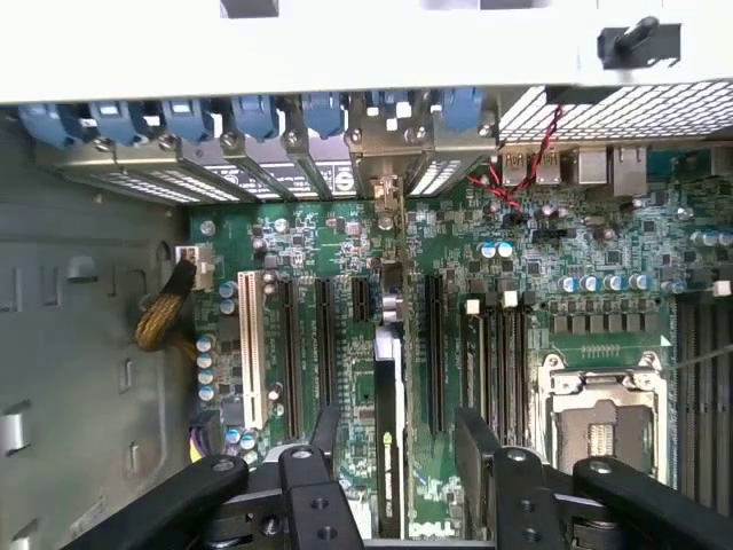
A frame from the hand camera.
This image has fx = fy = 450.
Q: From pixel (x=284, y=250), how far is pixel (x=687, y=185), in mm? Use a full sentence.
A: The real-world distance between pixel (x=284, y=250) and pixel (x=687, y=185) is approximately 230 millimeters.
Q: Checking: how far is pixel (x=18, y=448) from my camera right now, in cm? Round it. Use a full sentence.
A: In this image, the depth of pixel (x=18, y=448) is roughly 14 centimeters.
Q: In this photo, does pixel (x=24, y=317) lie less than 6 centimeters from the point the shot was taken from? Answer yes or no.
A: no
